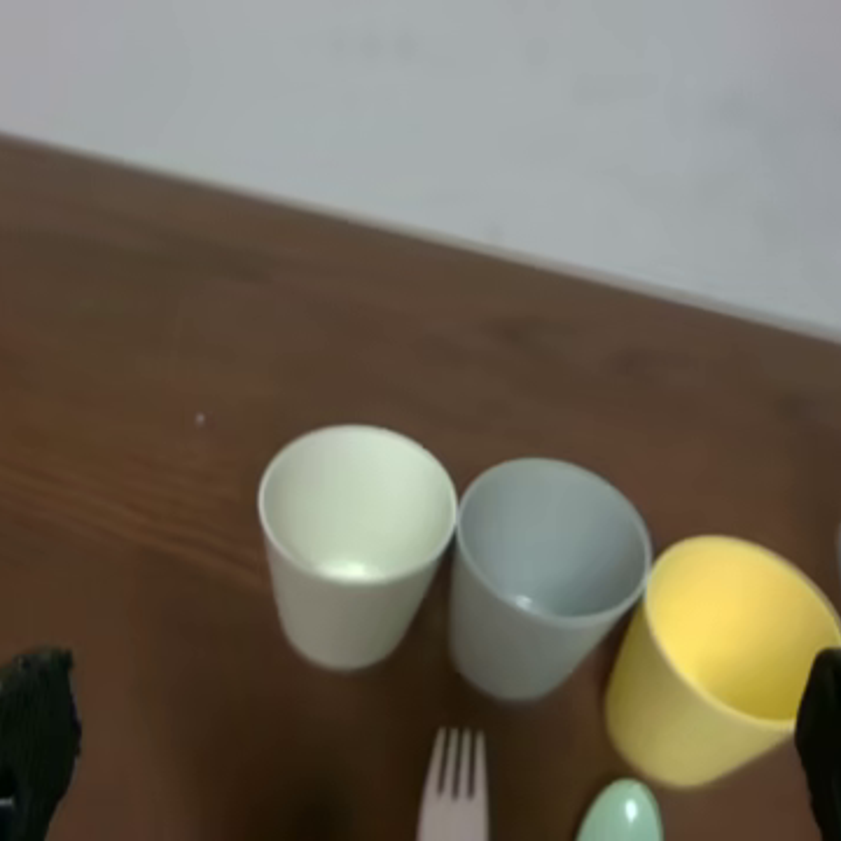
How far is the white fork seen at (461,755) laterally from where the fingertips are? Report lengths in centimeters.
right 1.4 centimeters
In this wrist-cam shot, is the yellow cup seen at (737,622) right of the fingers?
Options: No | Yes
Yes
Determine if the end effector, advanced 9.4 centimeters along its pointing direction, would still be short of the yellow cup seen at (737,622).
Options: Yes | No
Yes
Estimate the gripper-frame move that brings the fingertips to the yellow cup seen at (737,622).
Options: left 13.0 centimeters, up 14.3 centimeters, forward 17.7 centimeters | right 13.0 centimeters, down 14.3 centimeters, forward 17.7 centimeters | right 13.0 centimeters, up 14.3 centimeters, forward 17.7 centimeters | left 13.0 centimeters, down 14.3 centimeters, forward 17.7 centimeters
right 13.0 centimeters, down 14.3 centimeters, forward 17.7 centimeters
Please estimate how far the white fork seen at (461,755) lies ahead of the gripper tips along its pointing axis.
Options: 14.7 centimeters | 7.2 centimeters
14.7 centimeters
